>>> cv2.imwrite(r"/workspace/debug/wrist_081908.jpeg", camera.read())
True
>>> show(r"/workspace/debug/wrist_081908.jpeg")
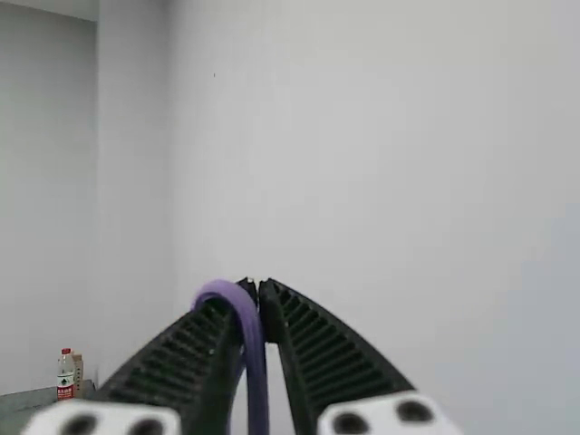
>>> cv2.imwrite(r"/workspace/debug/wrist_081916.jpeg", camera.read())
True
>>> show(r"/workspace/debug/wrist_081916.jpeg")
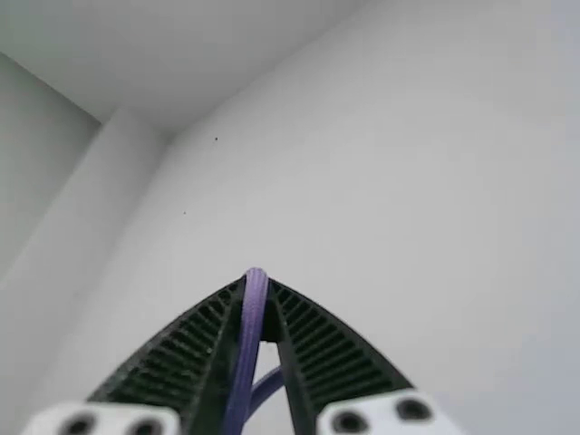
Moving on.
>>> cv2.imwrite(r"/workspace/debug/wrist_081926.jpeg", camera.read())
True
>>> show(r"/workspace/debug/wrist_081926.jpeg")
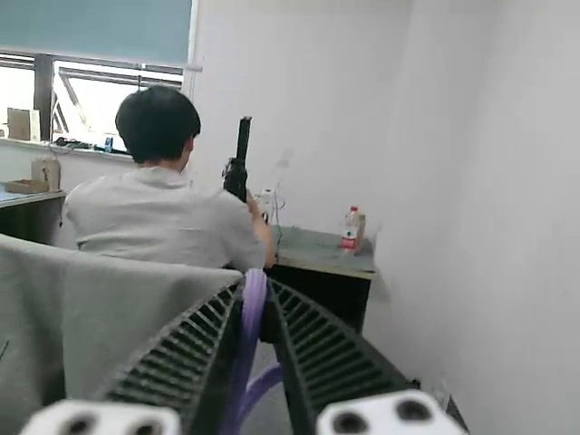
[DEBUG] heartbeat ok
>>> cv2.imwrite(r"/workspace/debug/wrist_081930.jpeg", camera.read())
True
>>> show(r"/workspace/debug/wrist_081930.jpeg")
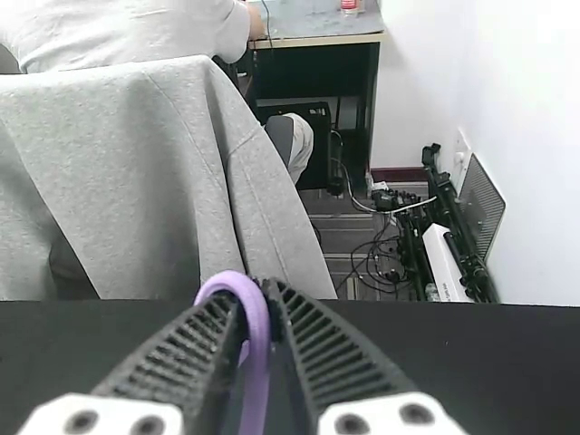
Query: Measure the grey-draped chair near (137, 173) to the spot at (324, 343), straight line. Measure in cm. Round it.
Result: Around 50 centimetres.
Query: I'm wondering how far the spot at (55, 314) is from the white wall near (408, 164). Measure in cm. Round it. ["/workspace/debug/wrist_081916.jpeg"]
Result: Around 142 centimetres.
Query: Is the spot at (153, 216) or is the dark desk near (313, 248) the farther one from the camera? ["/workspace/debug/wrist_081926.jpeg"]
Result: The dark desk near (313, 248).
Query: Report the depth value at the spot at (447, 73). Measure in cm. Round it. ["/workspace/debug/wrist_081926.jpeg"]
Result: Around 152 centimetres.
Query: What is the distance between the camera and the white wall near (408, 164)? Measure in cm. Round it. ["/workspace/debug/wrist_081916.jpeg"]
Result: Around 72 centimetres.
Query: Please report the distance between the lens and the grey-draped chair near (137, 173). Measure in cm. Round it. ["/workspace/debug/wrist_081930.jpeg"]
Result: Around 55 centimetres.
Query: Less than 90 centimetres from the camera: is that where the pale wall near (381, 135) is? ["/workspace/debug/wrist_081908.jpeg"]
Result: Yes.
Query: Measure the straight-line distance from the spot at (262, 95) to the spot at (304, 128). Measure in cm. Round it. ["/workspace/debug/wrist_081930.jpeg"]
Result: Around 72 centimetres.
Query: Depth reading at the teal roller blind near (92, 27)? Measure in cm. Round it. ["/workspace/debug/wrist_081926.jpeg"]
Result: Around 194 centimetres.
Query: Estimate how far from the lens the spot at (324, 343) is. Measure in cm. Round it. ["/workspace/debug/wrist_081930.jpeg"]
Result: Around 10 centimetres.
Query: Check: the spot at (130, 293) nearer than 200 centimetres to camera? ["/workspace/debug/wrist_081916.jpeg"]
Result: Yes.
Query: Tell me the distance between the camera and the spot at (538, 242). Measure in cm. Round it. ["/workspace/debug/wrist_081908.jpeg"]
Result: Around 45 centimetres.
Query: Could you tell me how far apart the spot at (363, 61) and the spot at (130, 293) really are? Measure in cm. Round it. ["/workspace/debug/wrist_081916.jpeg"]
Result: Around 96 centimetres.
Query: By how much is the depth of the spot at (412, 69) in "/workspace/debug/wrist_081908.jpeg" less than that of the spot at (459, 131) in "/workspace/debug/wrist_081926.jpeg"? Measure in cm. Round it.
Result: 94 centimetres.
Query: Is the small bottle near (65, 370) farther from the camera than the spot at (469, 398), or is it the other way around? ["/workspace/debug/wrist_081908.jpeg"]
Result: The small bottle near (65, 370).
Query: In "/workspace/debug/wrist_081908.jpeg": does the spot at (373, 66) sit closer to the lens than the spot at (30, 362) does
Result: Yes.
